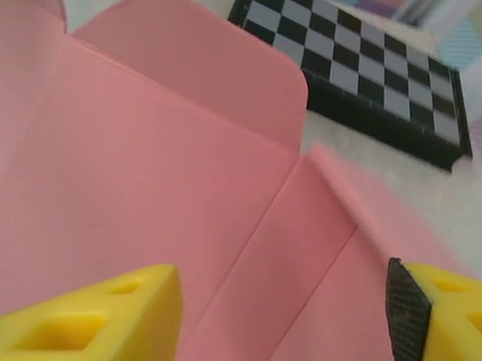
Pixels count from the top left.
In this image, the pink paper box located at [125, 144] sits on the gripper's left.
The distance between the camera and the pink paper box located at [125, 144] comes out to 6.8 in.
